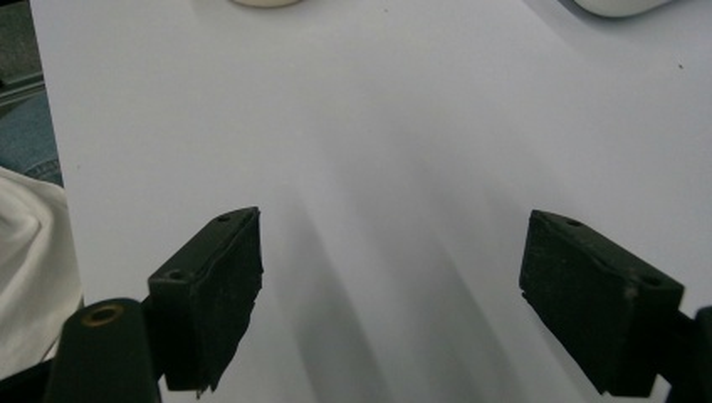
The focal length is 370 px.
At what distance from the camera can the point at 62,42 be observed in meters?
0.178

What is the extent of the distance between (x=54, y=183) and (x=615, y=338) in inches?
13.18

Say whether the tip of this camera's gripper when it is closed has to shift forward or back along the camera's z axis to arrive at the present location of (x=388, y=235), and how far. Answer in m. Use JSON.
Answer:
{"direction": "forward", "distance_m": 0.019}

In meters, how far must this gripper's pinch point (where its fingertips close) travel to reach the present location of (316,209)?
0.034

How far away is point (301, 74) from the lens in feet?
0.540

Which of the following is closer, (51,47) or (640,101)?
(640,101)

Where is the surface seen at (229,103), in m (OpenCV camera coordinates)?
(-0.055, -0.043, 0.159)

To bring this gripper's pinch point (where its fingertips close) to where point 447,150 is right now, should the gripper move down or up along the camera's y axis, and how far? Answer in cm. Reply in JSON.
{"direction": "up", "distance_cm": 2.7}

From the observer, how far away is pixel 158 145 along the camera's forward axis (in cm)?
15.1

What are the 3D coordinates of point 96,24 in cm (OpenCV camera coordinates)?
(-13.1, -8.9, 18.3)

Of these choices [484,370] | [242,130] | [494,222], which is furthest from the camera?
[242,130]

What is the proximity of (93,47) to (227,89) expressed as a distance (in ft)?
0.251

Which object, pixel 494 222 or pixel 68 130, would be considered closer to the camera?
pixel 494 222

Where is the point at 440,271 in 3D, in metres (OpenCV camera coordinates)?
(0.029, 0.024, 0.125)

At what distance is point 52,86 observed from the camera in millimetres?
167

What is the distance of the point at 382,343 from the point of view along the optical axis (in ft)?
0.381

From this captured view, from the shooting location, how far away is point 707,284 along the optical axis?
120 millimetres

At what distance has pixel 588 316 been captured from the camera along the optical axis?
0.069 m

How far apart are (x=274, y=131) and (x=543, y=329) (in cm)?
12.2

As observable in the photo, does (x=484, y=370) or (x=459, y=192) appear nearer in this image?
(x=484, y=370)

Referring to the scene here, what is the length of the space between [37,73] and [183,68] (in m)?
1.202

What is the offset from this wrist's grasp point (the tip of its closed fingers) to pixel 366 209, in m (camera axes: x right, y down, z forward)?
(-0.005, -0.004, 0.023)

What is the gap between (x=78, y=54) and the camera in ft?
0.573

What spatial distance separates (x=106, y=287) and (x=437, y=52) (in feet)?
0.538

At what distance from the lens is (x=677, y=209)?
13.1cm

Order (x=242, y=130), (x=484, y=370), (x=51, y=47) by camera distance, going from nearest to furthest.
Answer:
(x=484, y=370) → (x=242, y=130) → (x=51, y=47)

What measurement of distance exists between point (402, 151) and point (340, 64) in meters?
0.054
